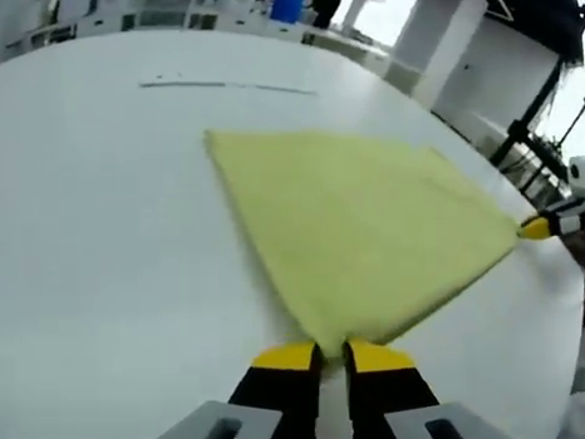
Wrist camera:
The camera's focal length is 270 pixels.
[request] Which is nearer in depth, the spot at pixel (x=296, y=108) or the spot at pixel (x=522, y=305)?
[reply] spot at pixel (x=522, y=305)
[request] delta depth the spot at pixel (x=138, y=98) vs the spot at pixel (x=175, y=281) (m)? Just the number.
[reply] 0.132
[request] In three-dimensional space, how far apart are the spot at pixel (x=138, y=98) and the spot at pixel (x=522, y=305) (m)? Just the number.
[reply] 0.498
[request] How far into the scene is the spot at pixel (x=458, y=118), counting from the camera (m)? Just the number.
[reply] 3.936
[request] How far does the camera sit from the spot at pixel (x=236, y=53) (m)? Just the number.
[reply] 0.517
